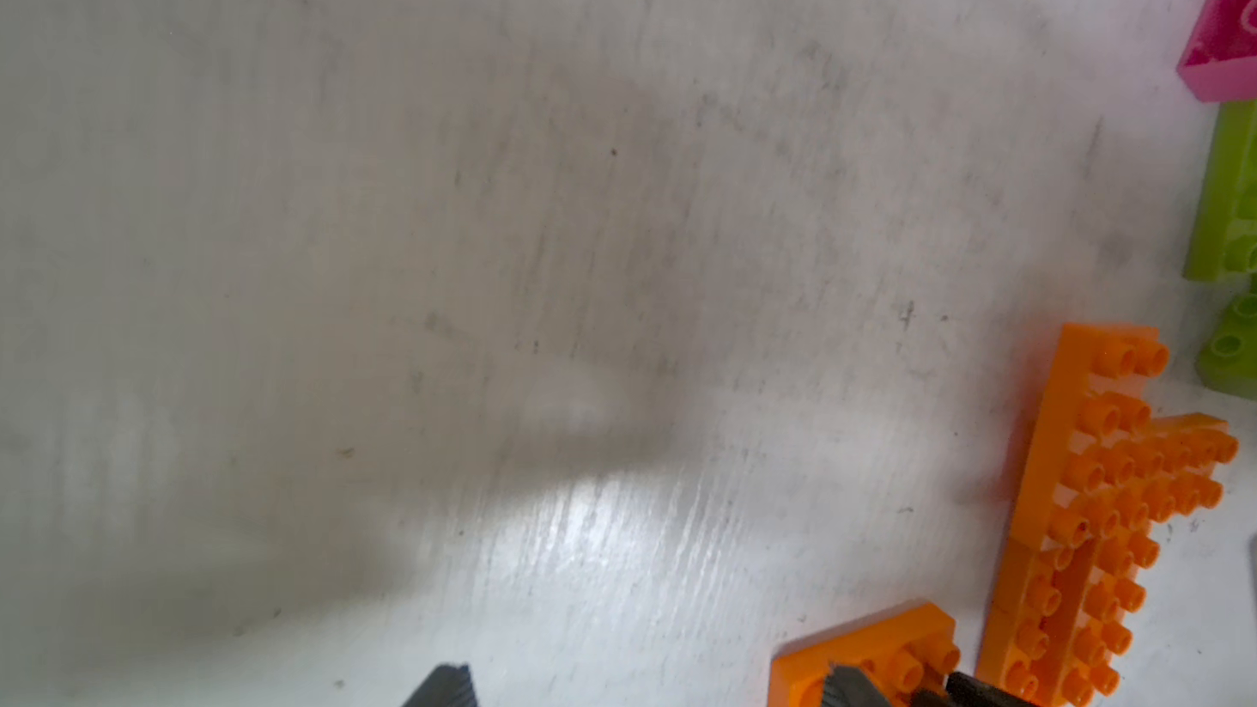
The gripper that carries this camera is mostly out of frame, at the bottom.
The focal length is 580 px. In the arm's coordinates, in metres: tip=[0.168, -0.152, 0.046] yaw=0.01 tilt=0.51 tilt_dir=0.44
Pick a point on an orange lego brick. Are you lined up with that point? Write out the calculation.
Orange lego brick: at (901, 649)
Going straight down, the gripper lands at: (573, 576)
Error right in the image ≈ 0.095 m
Error up in the image ≈ -0.043 m
Image right, in the arm's axes = (cos(yaw), sin(yaw)) = (cos(0.01), sin(0.01)) = (1.000, 0.010)
Image up, in the arm's axes = (-sin(yaw), cos(yaw)) = (-0.010, 1.000)
Move = error right * image right + error up * image up = 0.095 * (1.000, 0.010) + (-0.043) * (-0.010, 1.000) = (0.095, -0.042) m
Target = tip + move = (0.168, -0.152) + (0.095, -0.042) = (0.263, -0.194) m
Length of the move = sqrt(0.095^2 + (-0.042)^2) = 0.104 m
Lined up (within 0.02 m)? 0.104 >= 0.02, so no
